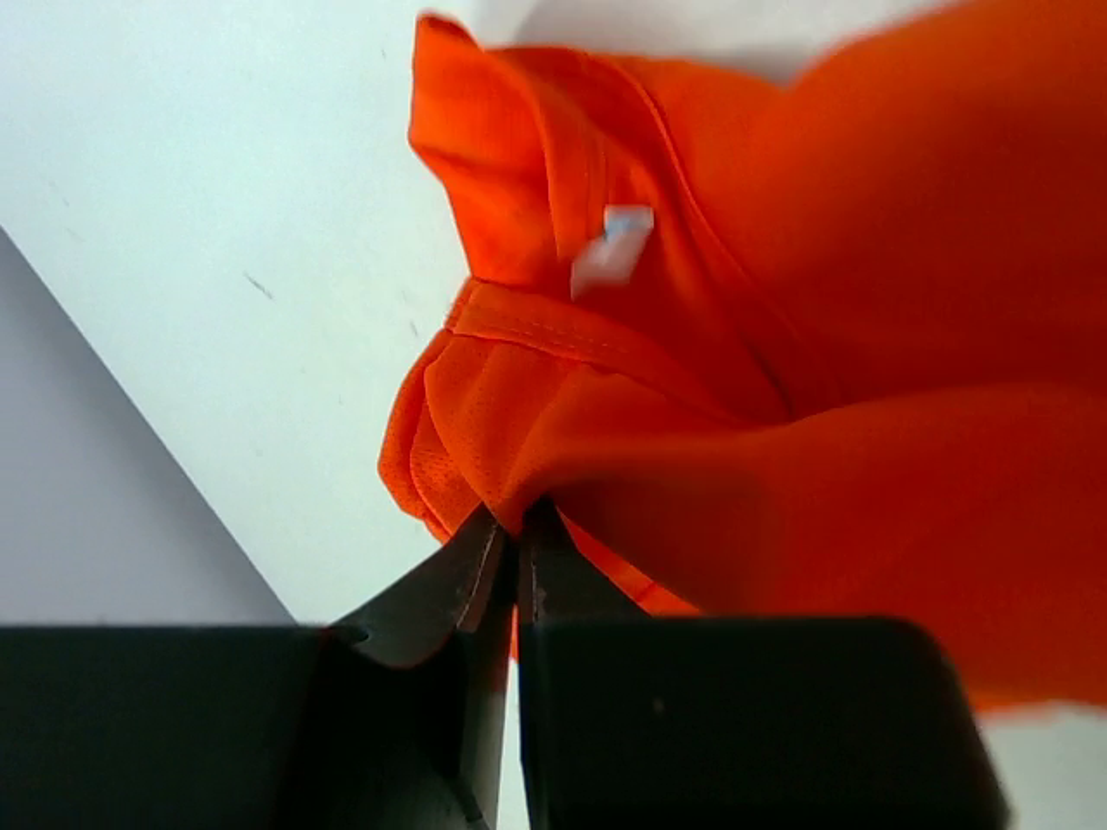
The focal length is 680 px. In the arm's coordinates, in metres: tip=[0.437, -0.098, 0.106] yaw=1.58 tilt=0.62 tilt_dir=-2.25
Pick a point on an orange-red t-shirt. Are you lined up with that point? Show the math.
Orange-red t-shirt: pixel (858, 393)
Spot straight below the gripper: (658, 366)
Gap right in the image ≈ 0.060 m
Gap up in the image ≈ 0.018 m (measured parallel to the ground, though from here the point appears below the landing spot)
Image right, in the arm's axes = (cos(yaw), sin(yaw)) = (cos(1.58), sin(1.58)) = (-0.009, 1.000)
Image up, in the arm's axes = (-sin(yaw), cos(yaw)) = (-1.000, -0.009)
Move = gap right × image right + gap up × image up = 0.060 × (-0.009, 1.000) + 0.018 × (-1.000, -0.009) = (-0.019, 0.060) m
New position = tip + move = (0.437, -0.098) + (-0.019, 0.060) = (0.418, -0.038) m
Distance to move = √((-0.019)² + 0.060²) = 0.063 m
Lined up (within 0.02 m)? 0.063 ≥ 0.02, so no
